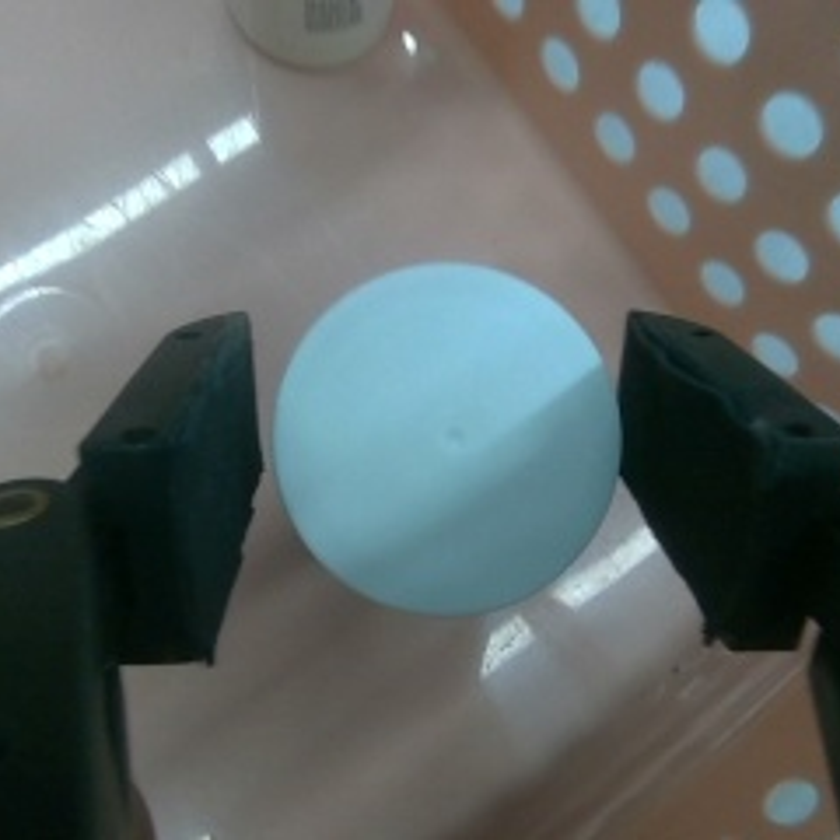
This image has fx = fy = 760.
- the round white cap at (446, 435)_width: 3.8 cm
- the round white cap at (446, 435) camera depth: 8.6 cm
